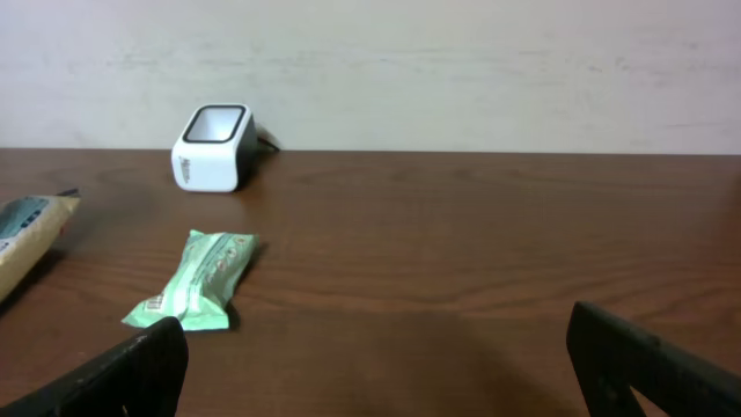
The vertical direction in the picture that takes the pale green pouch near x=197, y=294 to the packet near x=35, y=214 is up.
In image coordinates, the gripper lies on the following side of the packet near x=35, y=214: right.
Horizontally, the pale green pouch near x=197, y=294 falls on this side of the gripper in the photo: left
